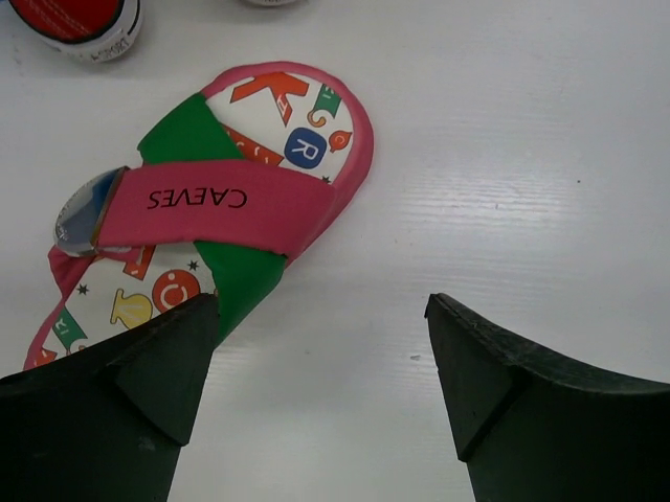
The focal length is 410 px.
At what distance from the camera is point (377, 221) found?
265 mm

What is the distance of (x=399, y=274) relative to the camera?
26.6 cm

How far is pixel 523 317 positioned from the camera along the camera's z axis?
27.1 cm

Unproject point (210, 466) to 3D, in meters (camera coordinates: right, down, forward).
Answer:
(-0.082, 0.136, 0.264)

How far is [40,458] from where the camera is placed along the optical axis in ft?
0.209

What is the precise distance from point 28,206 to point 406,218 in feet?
0.783

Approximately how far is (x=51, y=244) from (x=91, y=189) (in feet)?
0.274

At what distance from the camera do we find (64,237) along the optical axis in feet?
0.626

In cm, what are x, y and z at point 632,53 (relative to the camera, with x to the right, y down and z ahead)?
(19.5, -13.5, 26.9)

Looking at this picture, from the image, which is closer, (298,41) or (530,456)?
(530,456)

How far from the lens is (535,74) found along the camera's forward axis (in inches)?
10.48

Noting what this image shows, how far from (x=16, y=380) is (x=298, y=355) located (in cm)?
19.7

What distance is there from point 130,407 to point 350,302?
18.4 cm

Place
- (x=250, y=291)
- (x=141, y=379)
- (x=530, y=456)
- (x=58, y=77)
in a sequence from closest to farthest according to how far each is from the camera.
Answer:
(x=530, y=456), (x=141, y=379), (x=250, y=291), (x=58, y=77)

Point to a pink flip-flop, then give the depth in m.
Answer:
(225, 192), 0.183 m

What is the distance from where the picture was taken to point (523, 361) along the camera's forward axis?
3.25 inches

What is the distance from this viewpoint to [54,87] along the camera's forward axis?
0.830 feet

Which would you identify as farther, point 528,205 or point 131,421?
point 528,205
